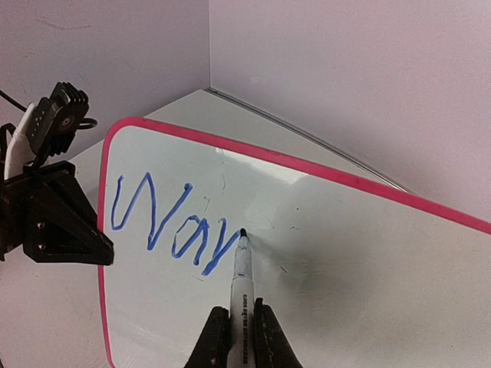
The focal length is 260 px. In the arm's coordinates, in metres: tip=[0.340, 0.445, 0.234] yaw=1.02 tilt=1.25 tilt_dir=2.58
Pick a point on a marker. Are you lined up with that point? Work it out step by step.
Marker: pixel (242, 272)
Going straight down, the gripper lands at: (245, 316)
Gap right in the image ≈ -0.001 m
Gap up in the image ≈ 0.021 m
Image right, in the arm's axes = (cos(yaw), sin(yaw)) = (cos(1.02), sin(1.02)) = (0.523, 0.852)
Image up, in the arm's axes = (-sin(yaw), cos(yaw)) = (-0.852, 0.523)
Move = gap right × image right + gap up × image up = -0.001 × (0.523, 0.852) + 0.021 × (-0.852, 0.523) = (-0.018, 0.010) m
Target = tip + move = (0.340, 0.445) + (-0.018, 0.010) = (0.322, 0.455) m
Distance to move = √((-0.018)² + 0.010²) = 0.021 m
Lined up (within 0.02 m)? 0.021 ≥ 0.02, so no
